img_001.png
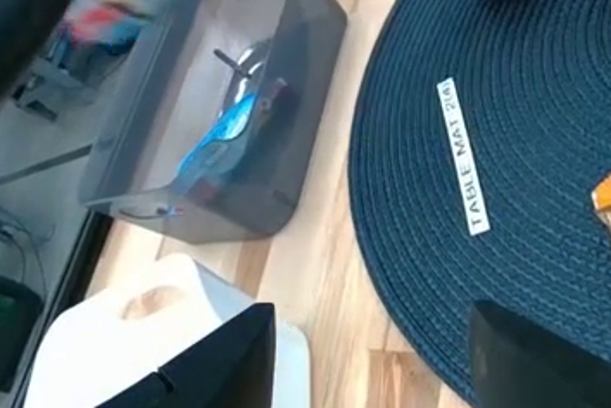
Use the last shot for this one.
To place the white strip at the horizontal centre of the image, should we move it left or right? left
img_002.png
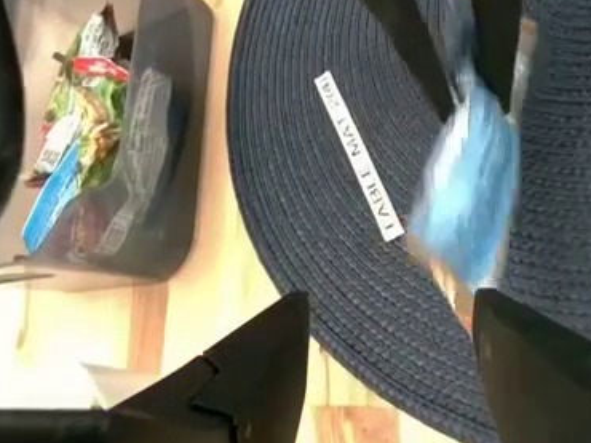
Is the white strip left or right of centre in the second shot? right
